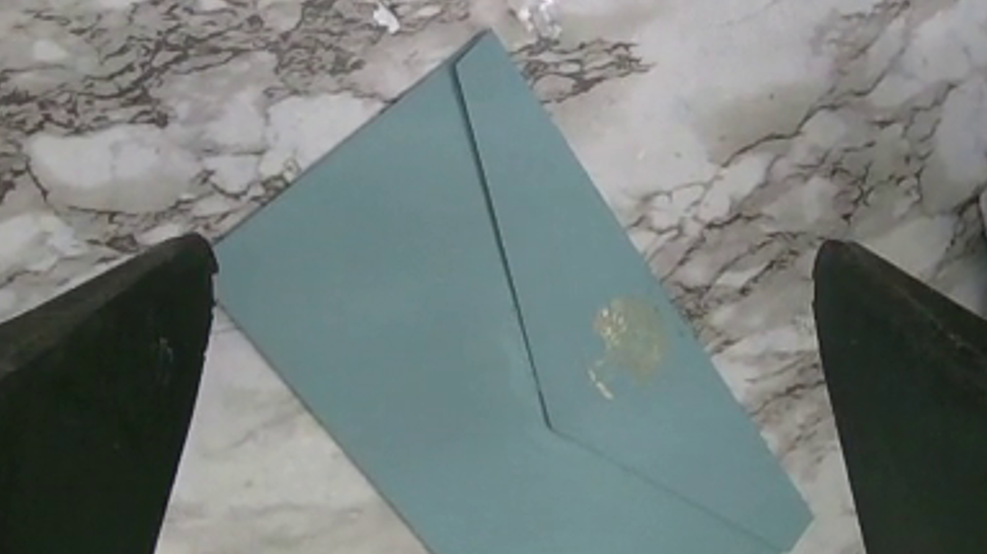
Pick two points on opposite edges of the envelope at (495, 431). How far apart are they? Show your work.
True size ≈ 11.0 cm
Edges: (398, 510), (666, 296)
Apparent size = √((666 - 398)² + (510 - 296)²) = 343 px
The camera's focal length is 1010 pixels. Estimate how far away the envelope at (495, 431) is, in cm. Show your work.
Distance = focal length × true size / apparent size = 1010 × 11.0 / 343 = 32.4 cm
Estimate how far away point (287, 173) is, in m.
0.28
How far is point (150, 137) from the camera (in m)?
0.26
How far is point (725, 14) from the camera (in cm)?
35.4
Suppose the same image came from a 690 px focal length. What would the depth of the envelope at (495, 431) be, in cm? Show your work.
Distance = focal length × true size / apparent size = 690 × 11.0 / 343 = 22.1 cm
